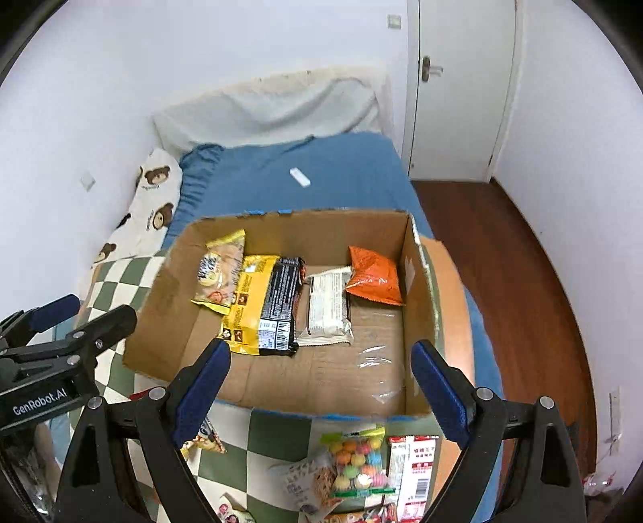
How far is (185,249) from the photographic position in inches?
13.71

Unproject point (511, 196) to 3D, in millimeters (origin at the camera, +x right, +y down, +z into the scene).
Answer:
(1580, -631, 1520)

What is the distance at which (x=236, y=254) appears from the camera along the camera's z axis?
1.180 feet

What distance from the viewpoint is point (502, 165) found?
151.6 cm

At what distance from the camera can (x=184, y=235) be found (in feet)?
1.133

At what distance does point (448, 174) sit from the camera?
1.747 meters

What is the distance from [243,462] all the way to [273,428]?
6.9 cm

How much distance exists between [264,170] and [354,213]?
1069 mm

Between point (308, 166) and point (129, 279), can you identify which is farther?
point (308, 166)

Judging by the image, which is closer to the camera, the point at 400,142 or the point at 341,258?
the point at 341,258

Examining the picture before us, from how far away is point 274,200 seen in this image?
42.14 inches

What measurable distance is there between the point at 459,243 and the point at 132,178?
2.066 meters

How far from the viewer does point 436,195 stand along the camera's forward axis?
167.3 centimetres

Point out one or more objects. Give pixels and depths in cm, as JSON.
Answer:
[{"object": "open cardboard box", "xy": [418, 282], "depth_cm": 26.5}, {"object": "white pack", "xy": [328, 308], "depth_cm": 31.7}, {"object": "orange bag", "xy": [374, 280], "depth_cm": 31.0}, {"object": "candy-ball bag", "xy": [356, 459], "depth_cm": 20.6}, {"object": "red-and-white packet", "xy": [414, 471], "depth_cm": 20.2}, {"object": "yellow-and-black pack", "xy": [265, 306], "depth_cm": 32.8}]

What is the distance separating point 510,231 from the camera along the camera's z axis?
56.03 inches

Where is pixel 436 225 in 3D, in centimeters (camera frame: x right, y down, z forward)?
(77.4, -31.5, 149.4)

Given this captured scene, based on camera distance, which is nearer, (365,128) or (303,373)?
(303,373)

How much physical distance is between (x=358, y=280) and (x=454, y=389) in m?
0.242
